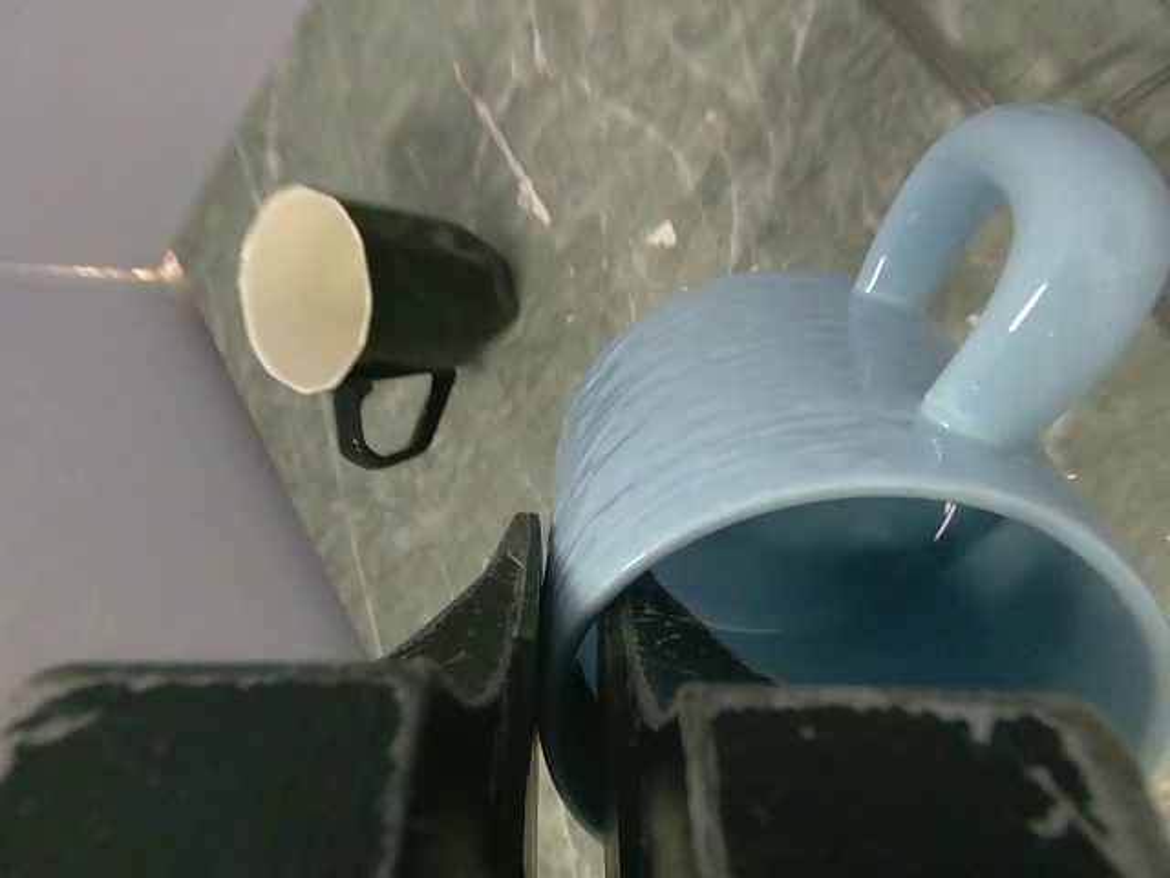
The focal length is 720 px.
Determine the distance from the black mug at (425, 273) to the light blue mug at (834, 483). 25.0 cm
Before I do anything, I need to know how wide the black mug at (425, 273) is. 11.1 cm
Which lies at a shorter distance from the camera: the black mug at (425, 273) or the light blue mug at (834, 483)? the light blue mug
